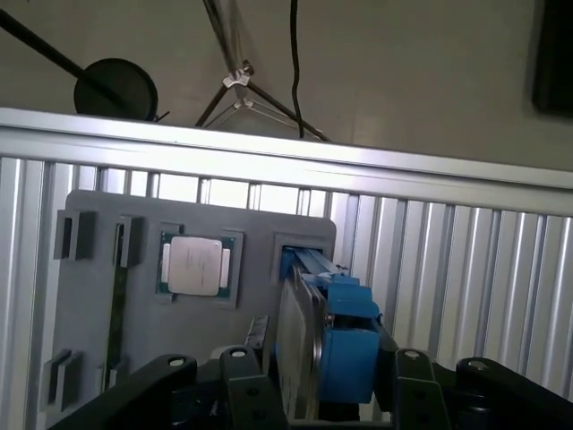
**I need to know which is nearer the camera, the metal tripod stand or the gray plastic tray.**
gray plastic tray

